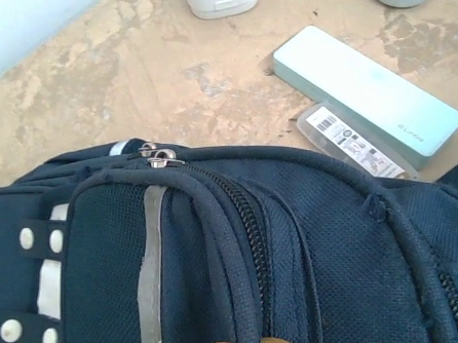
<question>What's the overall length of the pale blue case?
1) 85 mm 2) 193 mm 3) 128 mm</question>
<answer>2) 193 mm</answer>
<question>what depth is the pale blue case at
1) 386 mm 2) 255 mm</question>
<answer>1) 386 mm</answer>
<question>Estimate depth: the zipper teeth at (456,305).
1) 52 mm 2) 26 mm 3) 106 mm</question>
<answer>3) 106 mm</answer>
